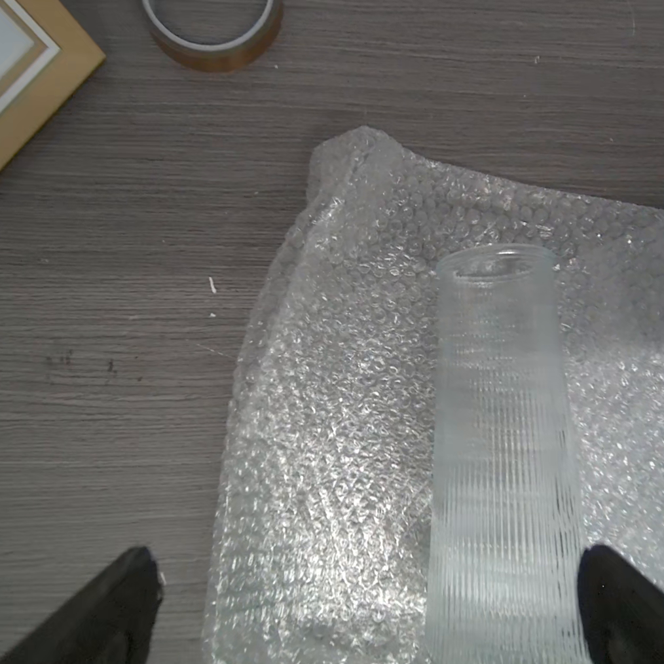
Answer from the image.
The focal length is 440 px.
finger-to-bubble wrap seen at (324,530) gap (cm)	17.5
